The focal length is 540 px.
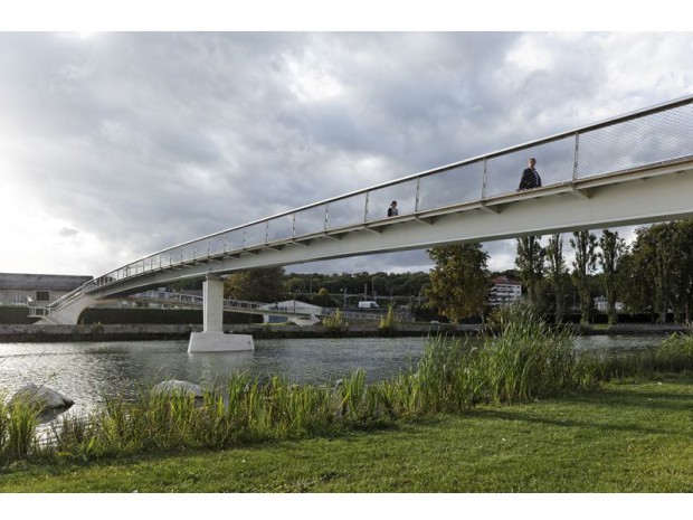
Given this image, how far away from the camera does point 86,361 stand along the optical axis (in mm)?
25750

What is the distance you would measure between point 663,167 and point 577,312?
2481 inches

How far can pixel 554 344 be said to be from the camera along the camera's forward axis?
1155 centimetres

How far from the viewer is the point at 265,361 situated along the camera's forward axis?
84.5 feet

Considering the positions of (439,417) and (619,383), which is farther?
(619,383)

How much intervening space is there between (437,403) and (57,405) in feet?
30.0

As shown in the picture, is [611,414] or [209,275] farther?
[209,275]

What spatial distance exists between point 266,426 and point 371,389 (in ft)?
7.95

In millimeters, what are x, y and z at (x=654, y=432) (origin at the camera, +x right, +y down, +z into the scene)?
(4181, 2337, 7348)

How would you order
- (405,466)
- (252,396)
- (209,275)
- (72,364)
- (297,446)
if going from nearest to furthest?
(405,466)
(297,446)
(252,396)
(72,364)
(209,275)

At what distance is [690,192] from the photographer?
11641 mm

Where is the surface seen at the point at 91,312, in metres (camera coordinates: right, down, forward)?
(-26.59, 5.47, 56.34)

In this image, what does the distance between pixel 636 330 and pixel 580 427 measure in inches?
2093

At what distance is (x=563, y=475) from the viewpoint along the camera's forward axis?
5.28 m

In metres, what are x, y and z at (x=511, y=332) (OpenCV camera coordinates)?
(3.37, 1.48, 11.05)

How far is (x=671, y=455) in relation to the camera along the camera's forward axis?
597 centimetres

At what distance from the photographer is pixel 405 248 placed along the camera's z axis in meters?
20.6

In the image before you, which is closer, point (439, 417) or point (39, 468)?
point (39, 468)

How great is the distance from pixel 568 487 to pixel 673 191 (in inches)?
371

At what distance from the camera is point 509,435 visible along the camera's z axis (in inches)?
286

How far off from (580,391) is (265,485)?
8.52 metres

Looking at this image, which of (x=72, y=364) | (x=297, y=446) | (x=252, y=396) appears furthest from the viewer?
(x=72, y=364)

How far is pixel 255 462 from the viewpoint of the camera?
603 cm
